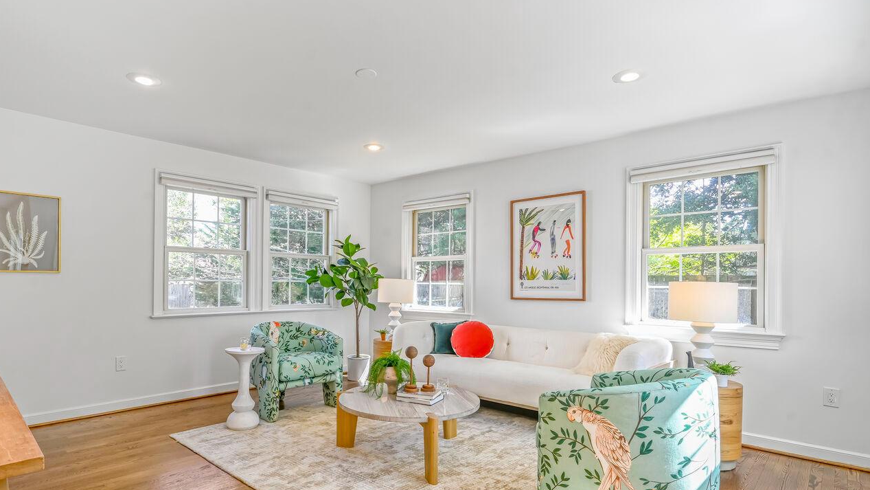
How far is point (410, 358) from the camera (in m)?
3.06
